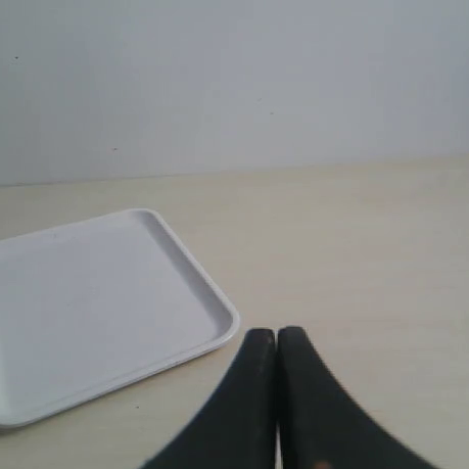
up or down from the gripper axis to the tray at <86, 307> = down
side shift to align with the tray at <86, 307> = 16 centimetres to the left
